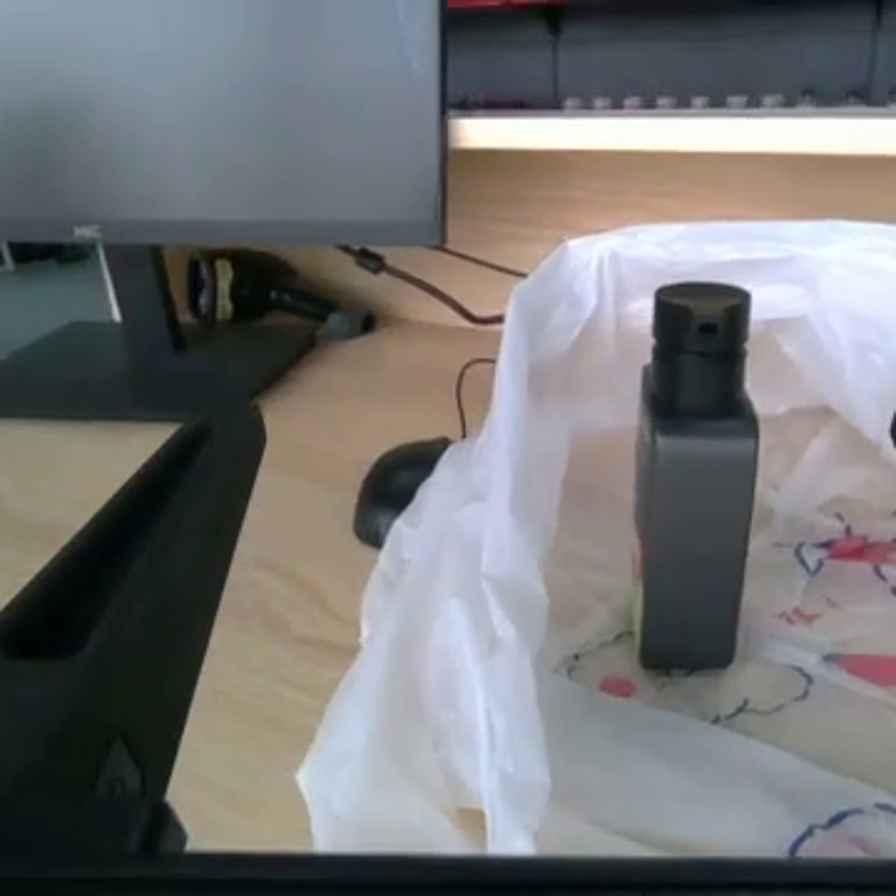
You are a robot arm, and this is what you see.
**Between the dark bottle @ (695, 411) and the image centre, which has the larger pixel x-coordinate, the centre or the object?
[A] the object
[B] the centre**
[A] the object

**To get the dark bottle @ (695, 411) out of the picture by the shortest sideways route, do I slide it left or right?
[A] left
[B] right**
[B] right

